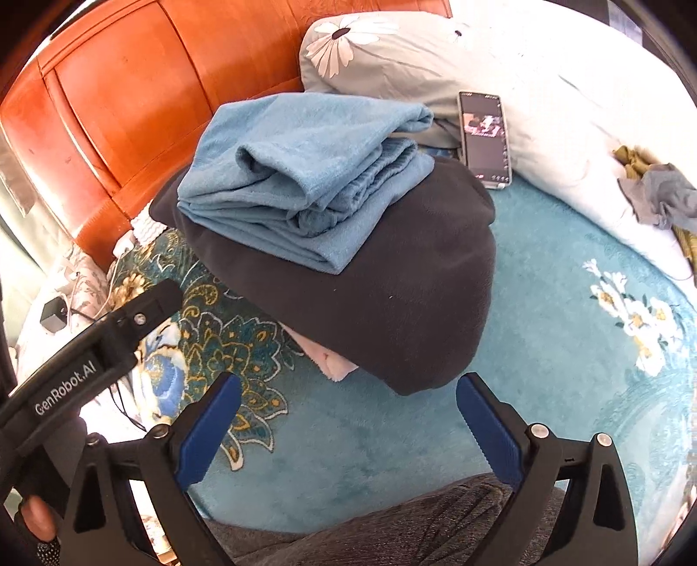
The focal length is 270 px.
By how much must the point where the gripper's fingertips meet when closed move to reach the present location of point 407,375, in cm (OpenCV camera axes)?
(3.6, 1.2, 3.3)

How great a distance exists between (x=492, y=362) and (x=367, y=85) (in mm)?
543

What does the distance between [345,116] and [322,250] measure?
12.4cm

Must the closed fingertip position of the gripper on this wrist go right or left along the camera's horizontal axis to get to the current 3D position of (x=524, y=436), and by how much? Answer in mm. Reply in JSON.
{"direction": "right", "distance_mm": 54}

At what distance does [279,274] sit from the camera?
8.01 inches

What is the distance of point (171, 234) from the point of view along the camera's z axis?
0.406m

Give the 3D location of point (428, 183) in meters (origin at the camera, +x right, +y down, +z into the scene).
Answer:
(0.071, -0.102, 0.213)

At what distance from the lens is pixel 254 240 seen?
219 millimetres

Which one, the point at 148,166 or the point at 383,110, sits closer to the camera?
the point at 383,110

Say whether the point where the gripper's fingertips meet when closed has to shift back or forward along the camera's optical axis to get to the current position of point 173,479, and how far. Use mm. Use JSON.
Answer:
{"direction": "back", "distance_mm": 83}

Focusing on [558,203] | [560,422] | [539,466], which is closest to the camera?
[539,466]

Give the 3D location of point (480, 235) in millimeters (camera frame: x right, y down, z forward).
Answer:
(105, -51, 192)

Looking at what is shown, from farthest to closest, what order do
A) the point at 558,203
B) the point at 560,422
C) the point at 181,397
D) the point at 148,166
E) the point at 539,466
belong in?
1. the point at 148,166
2. the point at 558,203
3. the point at 181,397
4. the point at 560,422
5. the point at 539,466

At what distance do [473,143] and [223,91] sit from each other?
55.3 centimetres

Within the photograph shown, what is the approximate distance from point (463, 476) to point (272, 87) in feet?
2.714

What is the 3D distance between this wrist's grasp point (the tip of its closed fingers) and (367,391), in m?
0.119

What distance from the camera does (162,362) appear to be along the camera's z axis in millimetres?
288

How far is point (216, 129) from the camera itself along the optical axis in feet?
0.807

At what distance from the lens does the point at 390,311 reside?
0.170 m

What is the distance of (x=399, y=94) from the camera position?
1.288ft

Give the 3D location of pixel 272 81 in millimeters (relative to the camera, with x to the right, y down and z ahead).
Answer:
(-194, -558, 499)

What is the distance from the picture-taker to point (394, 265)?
0.177m

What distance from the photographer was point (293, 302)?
194 millimetres

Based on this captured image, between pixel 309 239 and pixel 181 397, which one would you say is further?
pixel 181 397

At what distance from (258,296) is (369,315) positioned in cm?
9.6

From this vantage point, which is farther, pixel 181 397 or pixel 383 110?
pixel 181 397

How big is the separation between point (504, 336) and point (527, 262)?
0.357 feet
